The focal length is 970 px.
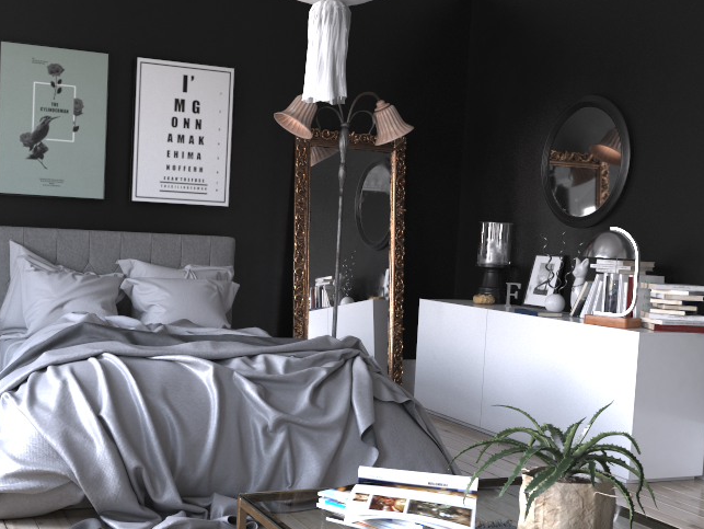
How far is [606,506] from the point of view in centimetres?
241

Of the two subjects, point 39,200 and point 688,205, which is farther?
point 39,200

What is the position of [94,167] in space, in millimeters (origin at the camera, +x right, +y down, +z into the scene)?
(-1875, -712, 6988)

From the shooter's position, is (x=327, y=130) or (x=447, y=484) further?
(x=327, y=130)

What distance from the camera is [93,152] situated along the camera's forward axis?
6.98m

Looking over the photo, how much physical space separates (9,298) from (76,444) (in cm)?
262

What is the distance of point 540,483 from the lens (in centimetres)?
242

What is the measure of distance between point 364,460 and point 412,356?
139 inches

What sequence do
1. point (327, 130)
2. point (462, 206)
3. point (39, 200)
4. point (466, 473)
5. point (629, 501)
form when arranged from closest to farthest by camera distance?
1. point (629, 501)
2. point (466, 473)
3. point (39, 200)
4. point (327, 130)
5. point (462, 206)

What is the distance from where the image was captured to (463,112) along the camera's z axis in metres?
8.43

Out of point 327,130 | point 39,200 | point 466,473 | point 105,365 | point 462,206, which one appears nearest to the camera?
point 105,365

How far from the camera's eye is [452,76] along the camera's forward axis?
836 centimetres

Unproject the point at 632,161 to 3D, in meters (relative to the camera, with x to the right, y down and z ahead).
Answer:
(1.84, -0.68, 6.61)

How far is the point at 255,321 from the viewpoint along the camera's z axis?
7.66m

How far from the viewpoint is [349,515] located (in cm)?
243

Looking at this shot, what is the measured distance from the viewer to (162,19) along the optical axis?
23.7 feet

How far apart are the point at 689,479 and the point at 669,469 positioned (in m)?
0.26

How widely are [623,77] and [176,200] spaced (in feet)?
10.7

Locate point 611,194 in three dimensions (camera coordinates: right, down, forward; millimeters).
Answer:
(1733, -466, 6694)

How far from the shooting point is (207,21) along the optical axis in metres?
7.37

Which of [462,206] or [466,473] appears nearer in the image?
[466,473]

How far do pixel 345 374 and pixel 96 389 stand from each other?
4.28ft

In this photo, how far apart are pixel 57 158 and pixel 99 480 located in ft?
11.0
